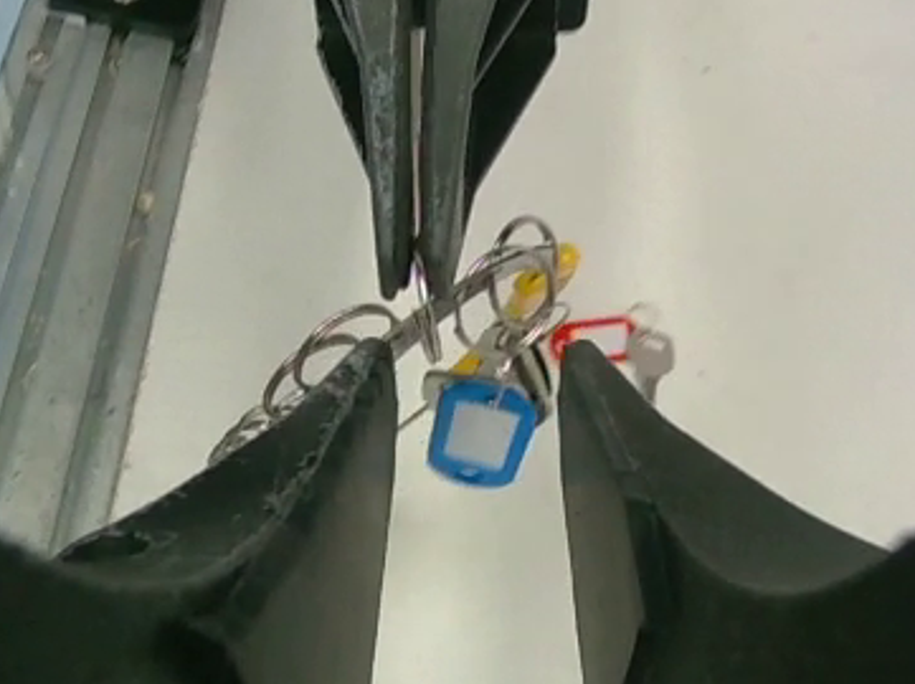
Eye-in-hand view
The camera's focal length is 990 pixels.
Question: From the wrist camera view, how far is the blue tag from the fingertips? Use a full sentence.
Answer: The blue tag is located 1.7 inches from the end effector's fingertips.

